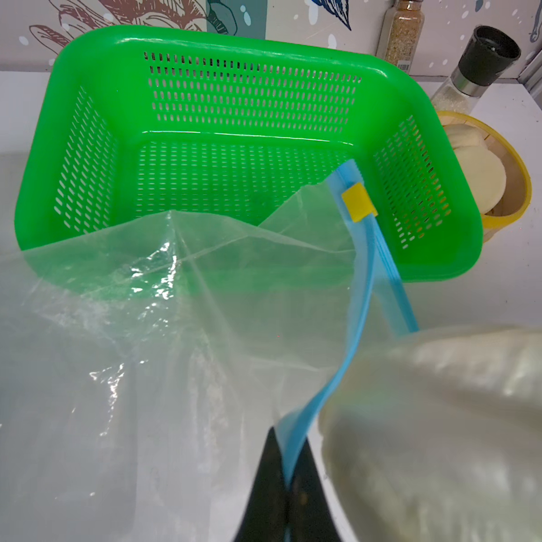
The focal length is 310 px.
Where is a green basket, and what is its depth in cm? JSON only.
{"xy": [185, 121], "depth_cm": 36.9}
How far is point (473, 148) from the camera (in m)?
0.34
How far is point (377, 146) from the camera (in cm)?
40.2
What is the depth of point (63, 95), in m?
0.25
